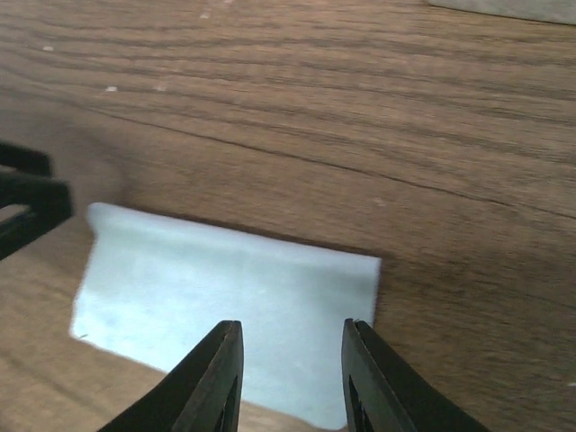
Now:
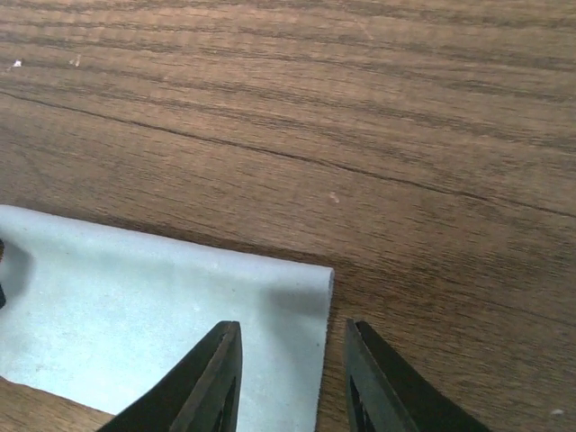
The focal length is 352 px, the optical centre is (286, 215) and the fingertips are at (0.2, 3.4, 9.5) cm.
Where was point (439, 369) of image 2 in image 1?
[470, 346]
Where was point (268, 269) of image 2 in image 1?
[325, 258]
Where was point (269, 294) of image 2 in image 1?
[324, 281]
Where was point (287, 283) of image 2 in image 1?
[340, 271]
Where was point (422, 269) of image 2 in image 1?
[455, 262]
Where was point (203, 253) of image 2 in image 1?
[270, 244]
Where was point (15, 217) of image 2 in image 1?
[110, 213]
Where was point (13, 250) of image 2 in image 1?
[105, 238]
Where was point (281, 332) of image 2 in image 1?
[332, 313]
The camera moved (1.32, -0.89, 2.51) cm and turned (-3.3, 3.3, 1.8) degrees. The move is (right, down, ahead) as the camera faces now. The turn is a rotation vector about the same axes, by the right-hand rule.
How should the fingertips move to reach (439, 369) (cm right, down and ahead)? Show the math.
Match in image 1: (470, 346)
Lens distortion: small
Corrected for the turn = (470, 346) rotated by (3.3, -3.3, -1.8) degrees = (445, 315)
Shift in y = 315 − 369 = -54 px
Pixels from centre = 315 − 215 = 100 px
Depth = (focal length × move down − pixels from centre × move ahead) ÷ shift = (352 × (-0.89) − 100 × 2.51) ÷ (-54) = (-313.28 − 251) ÷ (-54) = -564.28 ÷ (-54) = 10.4 cm
Right of the camera = (x − centre x) × depth ÷ focal length = (439 − 286) × 10.4 ÷ 352 = 4.5 cm
Down from the camera = (y − centre y) × depth ÷ focal length = (369 − 215) × 10.4 ÷ 352 = 4.6 cm
Offset = (right, down, depth) − fingertips = (4.5, 4.6, 10.4) − (0.2, 3.4, 9.5) = (4.3, 1.2, 0.9) cm
Would the fingertips close on that exact spot? maybe
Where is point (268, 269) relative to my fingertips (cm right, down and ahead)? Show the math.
Match in image 1: (325, 258)
Lens distortion: small
Corrected for the turn = (325, 258) rotated by (3.3, -3.3, -1.8) degrees = (305, 236)
Shift in x = 305 − 268 = 37 px
Pixels from centre = 305 − 286 = 19 px
Depth = (focal length × move right − pixels from centre × move ahead) ÷ shift = (352 × 1.32 − 19 × 2.51) ÷ 37 = (464.64 − 47.69) ÷ 37 = 416.95 ÷ 37 = 11.3 cm
Right of the camera = (x − centre x) × depth ÷ focal length = (268 − 286) × 11.3 ÷ 352 = -0.6 cm
Down from the camera = (y − centre y) × depth ÷ focal length = (269 − 215) × 11.3 ÷ 352 = 1.7 cm
Offset = (right, down, depth) − fingertips = (-0.6, 1.7, 11.3) − (0.2, 3.4, 9.5) = (-0.8, -1.7, 1.8) cm
Would the fingertips close on that exact spot? no
